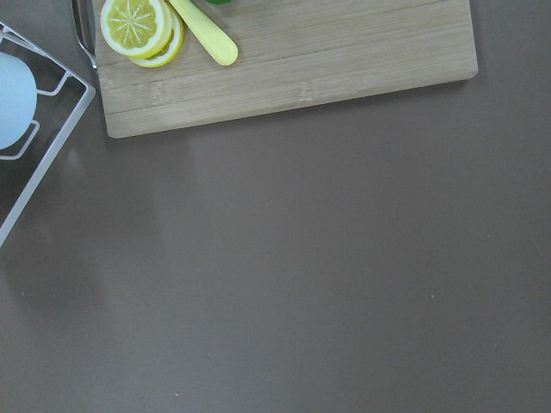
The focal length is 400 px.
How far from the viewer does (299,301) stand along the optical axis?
0.371m

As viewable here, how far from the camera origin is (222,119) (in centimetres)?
35.7

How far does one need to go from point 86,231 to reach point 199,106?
0.166 m

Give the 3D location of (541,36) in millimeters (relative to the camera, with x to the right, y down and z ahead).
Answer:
(225, -146, 336)

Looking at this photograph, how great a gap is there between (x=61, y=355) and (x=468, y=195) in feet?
1.370

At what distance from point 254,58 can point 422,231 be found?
211 mm

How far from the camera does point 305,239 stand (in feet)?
1.204

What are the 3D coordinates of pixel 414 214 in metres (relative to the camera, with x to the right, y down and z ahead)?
(0.123, 0.005, 0.355)

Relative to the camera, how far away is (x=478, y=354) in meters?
0.357

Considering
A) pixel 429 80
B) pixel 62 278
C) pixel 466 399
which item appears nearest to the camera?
pixel 429 80

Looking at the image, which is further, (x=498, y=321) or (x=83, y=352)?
(x=83, y=352)

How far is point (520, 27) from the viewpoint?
13.26 inches

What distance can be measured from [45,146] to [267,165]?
21.3cm

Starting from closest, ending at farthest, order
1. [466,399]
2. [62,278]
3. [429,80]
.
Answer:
[429,80]
[466,399]
[62,278]

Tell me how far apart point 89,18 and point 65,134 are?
0.111 meters

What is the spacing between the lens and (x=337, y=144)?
0.359 meters

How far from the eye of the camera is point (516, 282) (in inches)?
13.76

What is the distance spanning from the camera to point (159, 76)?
35.5cm

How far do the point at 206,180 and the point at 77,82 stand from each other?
152 mm

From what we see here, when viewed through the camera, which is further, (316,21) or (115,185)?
(115,185)

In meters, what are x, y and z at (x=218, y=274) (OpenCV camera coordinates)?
(-0.054, 0.062, 0.378)

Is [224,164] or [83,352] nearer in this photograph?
[224,164]

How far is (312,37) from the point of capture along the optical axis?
13.36 inches
